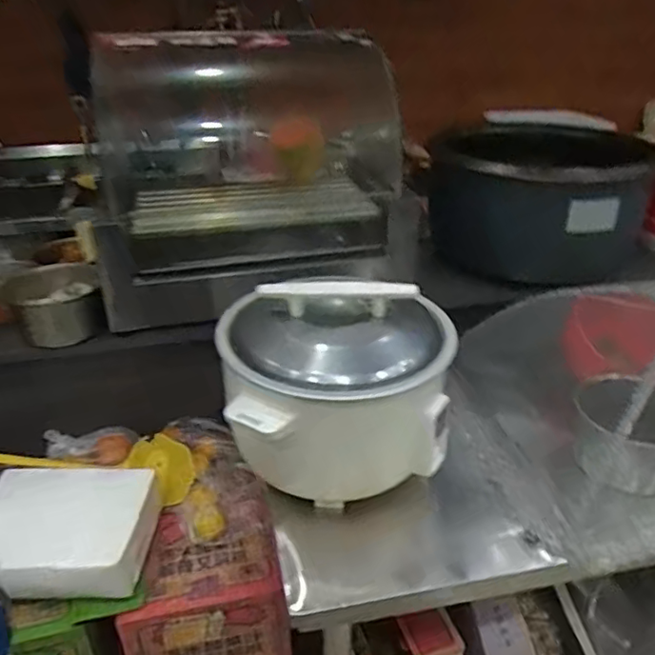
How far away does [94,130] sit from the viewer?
2.050 meters

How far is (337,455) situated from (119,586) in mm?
401

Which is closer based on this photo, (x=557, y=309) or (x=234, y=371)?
(x=234, y=371)

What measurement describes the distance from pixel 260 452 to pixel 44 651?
18.18 inches

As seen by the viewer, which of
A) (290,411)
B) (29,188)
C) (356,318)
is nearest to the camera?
(290,411)

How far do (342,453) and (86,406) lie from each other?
1.972ft

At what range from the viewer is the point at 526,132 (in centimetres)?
137.1

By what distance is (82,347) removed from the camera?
39.60 inches

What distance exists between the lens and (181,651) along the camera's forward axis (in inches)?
37.84

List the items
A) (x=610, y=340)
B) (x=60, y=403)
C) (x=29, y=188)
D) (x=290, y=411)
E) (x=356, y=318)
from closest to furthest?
(x=290, y=411) < (x=356, y=318) < (x=610, y=340) < (x=60, y=403) < (x=29, y=188)

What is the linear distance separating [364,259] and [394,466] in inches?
15.43

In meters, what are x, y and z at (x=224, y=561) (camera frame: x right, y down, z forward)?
(-0.173, 0.392, 0.985)

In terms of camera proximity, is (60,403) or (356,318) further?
(60,403)

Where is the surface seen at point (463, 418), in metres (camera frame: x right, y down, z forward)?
(0.247, 0.166, 1.069)

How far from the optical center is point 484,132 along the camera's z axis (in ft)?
4.528

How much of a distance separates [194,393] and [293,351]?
0.411 m

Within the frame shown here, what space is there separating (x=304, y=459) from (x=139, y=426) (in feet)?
1.699

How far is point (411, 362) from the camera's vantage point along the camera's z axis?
2.643 ft

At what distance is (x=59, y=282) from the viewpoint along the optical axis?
1.064 m

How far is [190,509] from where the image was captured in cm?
103.9

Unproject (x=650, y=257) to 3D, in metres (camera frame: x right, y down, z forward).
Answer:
(0.741, -0.160, 1.345)

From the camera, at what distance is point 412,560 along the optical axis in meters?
0.831

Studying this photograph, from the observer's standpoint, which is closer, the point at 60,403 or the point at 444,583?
the point at 444,583
